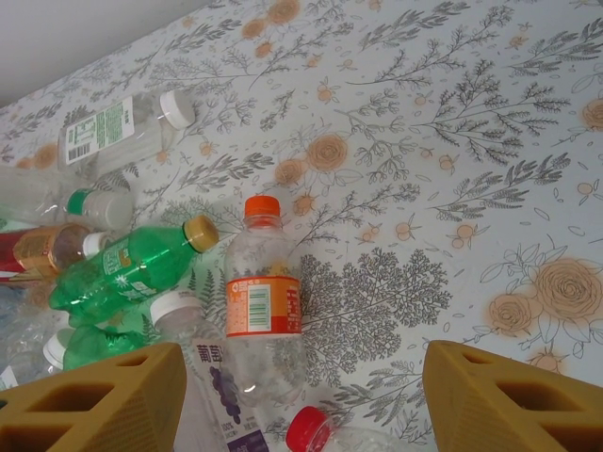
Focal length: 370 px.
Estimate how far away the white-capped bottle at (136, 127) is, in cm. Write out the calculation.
True size ≈ 16.1 cm
Endpoints: (58, 160), (191, 105)
Apparent size = sqrt((191 - 58)^2 + (160 - 105)^2) = 144 px
Distance = focal length * true size / apparent size = 370 * 16.1 / 144 = 41.4 cm
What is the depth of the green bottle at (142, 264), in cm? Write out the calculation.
True size ≈ 16.2 cm
Endpoints: (54, 308), (215, 228)
Apparent size = sqrt((215 - 54)^2 + (308 - 228)^2) = 180 px
Distance = focal length * true size / apparent size = 370 * 16.2 / 180 = 33.3 cm
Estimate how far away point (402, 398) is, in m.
0.268
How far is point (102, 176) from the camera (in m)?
0.438
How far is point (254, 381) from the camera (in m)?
0.273
